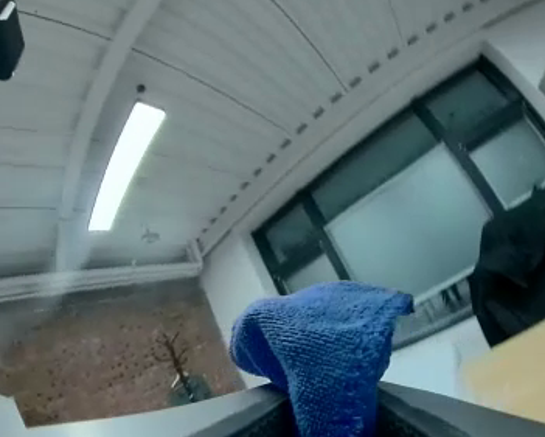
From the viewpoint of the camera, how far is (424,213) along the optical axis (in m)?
2.147

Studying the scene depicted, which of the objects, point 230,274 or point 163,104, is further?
point 230,274

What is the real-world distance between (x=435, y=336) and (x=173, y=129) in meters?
3.103

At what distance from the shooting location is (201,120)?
2.057 metres

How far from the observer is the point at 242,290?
3.167 metres

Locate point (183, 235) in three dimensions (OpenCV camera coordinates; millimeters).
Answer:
(-1273, 217, 3425)

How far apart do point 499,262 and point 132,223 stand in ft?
10.516

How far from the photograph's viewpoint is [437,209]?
6.782 ft

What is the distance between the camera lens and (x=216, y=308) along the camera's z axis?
11.550 feet

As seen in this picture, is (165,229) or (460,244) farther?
(165,229)

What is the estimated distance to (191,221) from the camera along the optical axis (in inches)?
127.24

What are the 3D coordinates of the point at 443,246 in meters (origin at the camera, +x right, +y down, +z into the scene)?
(1.722, 0.226, 1.980)

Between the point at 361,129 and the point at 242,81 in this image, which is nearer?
the point at 242,81

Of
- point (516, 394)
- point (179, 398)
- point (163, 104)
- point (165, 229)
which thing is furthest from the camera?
point (165, 229)

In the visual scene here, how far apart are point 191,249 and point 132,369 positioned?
1.845 metres

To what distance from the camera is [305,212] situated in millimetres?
3117

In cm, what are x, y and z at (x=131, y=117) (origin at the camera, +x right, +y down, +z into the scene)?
(-85.3, -61.7, 136.5)

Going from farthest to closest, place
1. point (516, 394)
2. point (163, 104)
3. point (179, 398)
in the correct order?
point (179, 398)
point (163, 104)
point (516, 394)

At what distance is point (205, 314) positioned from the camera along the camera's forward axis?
347.6 centimetres

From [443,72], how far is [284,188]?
223.4 cm

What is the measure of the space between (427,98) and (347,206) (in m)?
1.579

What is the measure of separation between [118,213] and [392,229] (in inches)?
116.37

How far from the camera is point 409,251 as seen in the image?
2203mm
